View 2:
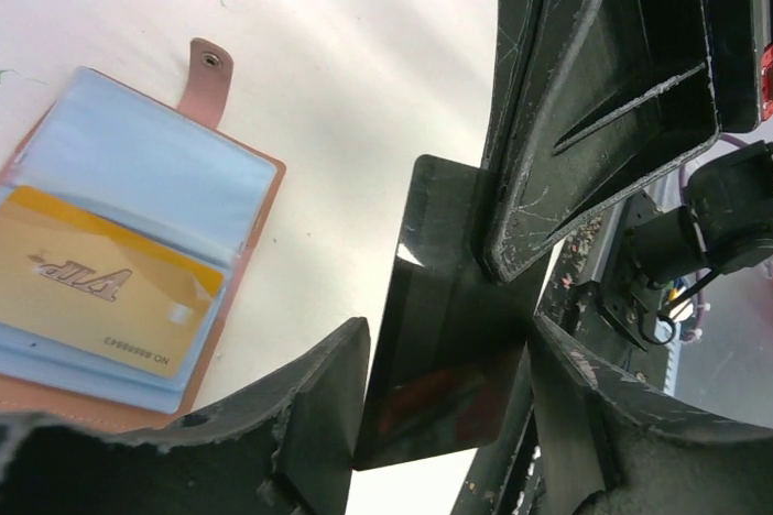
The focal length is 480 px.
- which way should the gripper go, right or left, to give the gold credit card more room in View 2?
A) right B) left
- A
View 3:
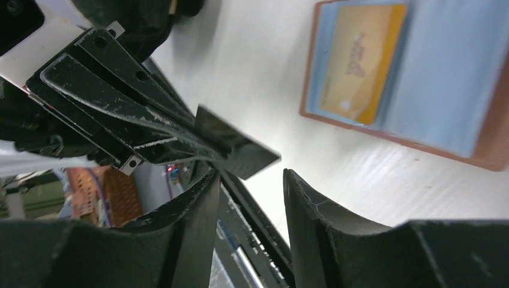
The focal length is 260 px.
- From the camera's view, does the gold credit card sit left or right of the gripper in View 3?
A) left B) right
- B
